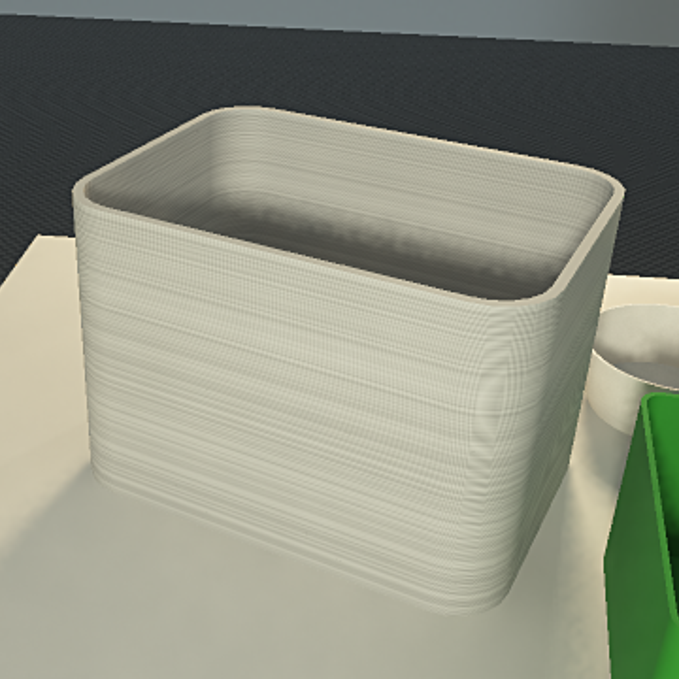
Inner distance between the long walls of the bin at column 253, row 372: 17.8 cm
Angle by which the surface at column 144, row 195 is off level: 90°
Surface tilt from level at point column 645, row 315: 87°
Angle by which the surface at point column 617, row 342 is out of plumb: 14°
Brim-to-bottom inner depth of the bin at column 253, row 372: 17.2 cm
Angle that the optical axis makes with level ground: 30°
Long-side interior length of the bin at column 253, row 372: 24.6 cm
